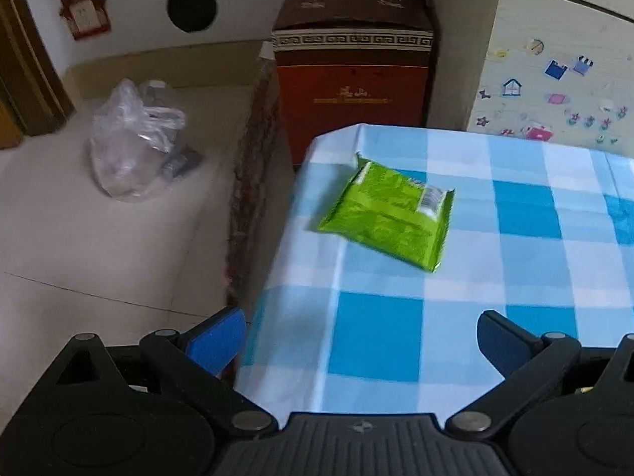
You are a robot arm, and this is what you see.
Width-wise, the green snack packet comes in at 77mm.
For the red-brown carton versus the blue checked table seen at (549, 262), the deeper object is the red-brown carton.
